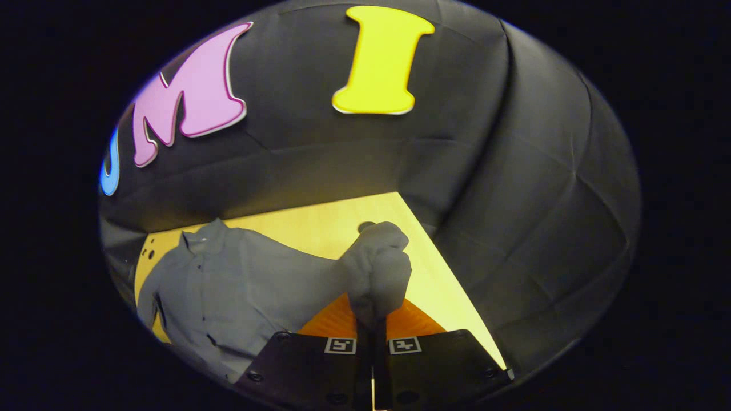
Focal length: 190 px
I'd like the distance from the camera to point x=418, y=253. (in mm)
386 millimeters
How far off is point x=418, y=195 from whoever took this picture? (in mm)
574 millimeters
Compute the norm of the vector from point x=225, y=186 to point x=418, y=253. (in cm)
48.5 centimeters
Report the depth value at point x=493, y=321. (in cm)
46.0 centimeters
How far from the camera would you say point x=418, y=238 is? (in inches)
16.5 inches
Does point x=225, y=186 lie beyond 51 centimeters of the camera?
no
